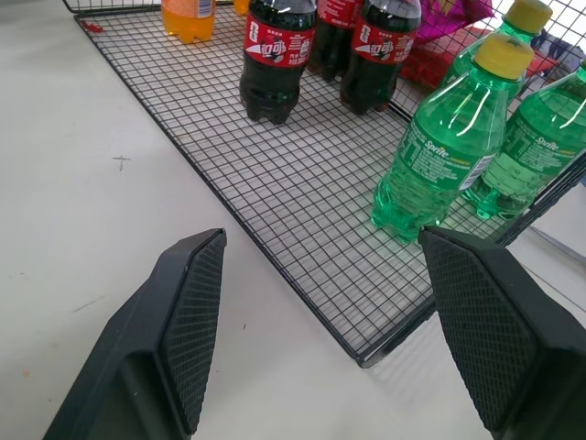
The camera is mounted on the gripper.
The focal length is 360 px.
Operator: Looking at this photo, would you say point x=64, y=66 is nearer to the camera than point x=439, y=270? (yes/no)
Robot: No
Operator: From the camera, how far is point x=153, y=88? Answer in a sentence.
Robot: Its depth is about 38.0 centimeters.
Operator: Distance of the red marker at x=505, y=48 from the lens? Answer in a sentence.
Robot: I can't tell, because I don't see any red marker.
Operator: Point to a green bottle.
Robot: x=449, y=156
